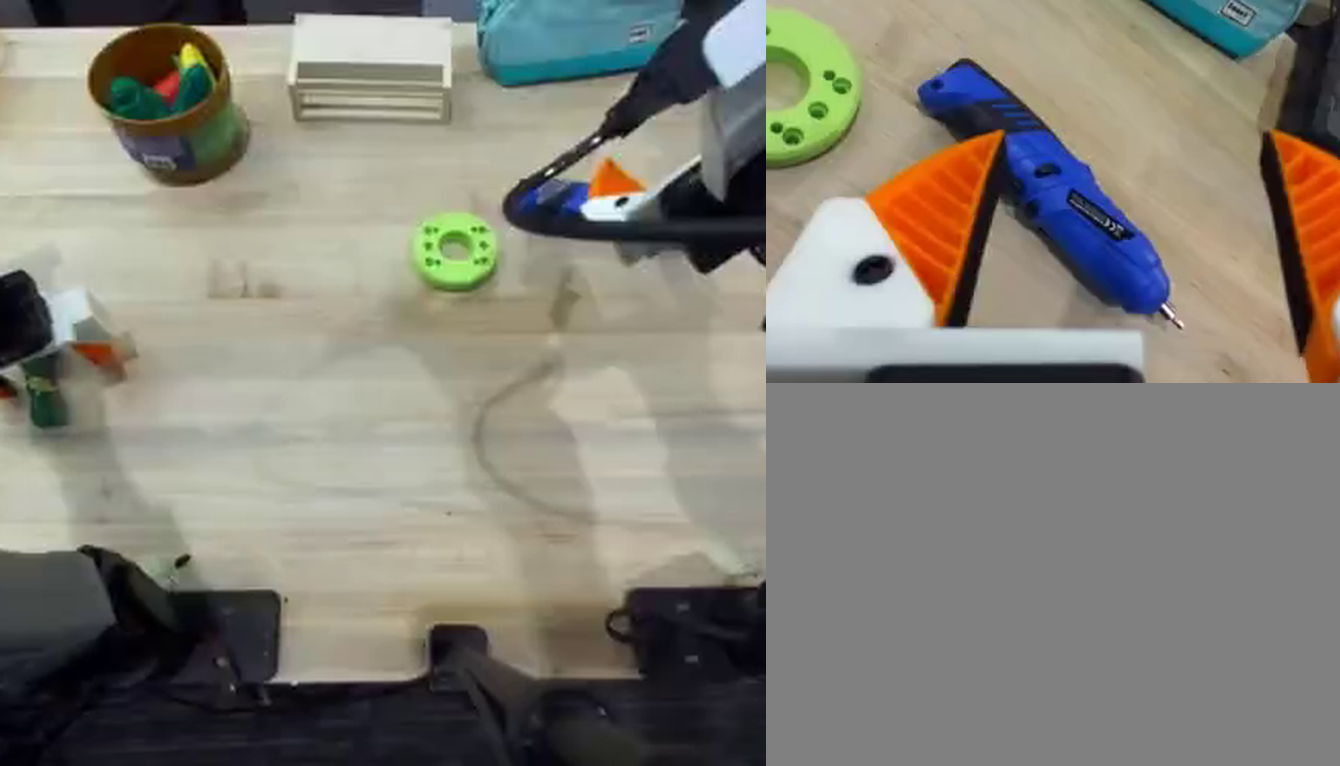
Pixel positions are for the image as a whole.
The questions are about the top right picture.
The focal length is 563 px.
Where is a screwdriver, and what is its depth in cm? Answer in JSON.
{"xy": [1046, 208], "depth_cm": 33.9}
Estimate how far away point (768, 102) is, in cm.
31.1
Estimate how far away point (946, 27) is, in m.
0.387
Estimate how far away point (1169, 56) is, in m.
0.494
